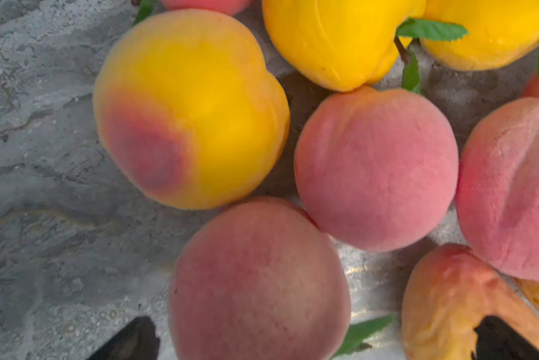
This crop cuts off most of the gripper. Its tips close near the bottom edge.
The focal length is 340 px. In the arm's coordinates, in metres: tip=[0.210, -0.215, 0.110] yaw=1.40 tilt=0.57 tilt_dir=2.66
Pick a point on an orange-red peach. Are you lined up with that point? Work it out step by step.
Orange-red peach: pixel (257, 289)
Where the gripper would land: (304, 303)
Error right in the image ≈ -0.017 m
Error up in the image ≈ 0.005 m
Image right, in the arm's axes = (cos(yaw), sin(yaw)) = (cos(1.40), sin(1.40)) = (0.170, 0.985)
Image up, in the arm's axes = (-sin(yaw), cos(yaw)) = (-0.985, 0.170)
Move = error right × image right + error up × image up = -0.017 × (0.170, 0.985) + 0.005 × (-0.985, 0.170) = (-0.008, -0.016) m
New position = tip + move = (0.210, -0.215) + (-0.008, -0.016) = (0.202, -0.231) m
Length of the move = √((-0.008)² + (-0.016)²) = 0.018 m
Lined up (within 0.02 m)? 0.018 < 0.02, so yes
